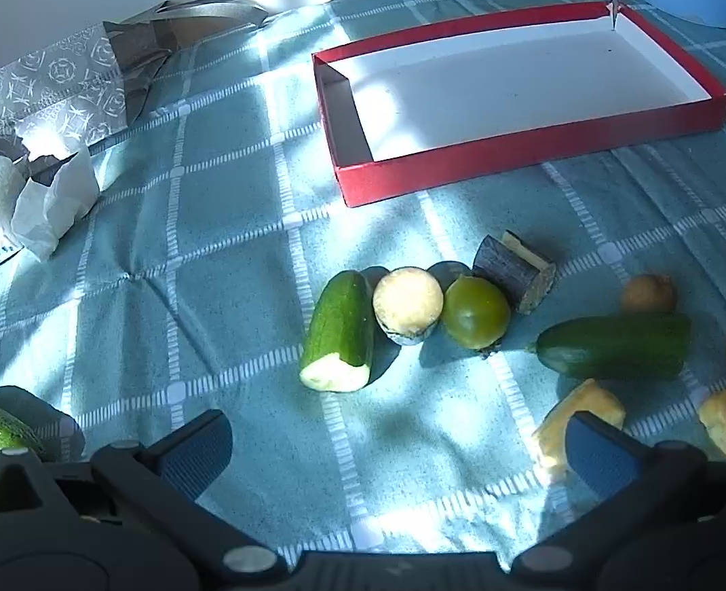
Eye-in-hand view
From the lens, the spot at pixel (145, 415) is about 10.8 in away.
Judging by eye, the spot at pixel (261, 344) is 11.2 in from the camera.
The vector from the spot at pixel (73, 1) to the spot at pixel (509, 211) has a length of 29.7 in.
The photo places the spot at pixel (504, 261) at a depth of 9.9 in.
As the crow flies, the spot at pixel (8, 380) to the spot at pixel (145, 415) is 5.8 in.
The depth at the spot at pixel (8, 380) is 12.3 in.
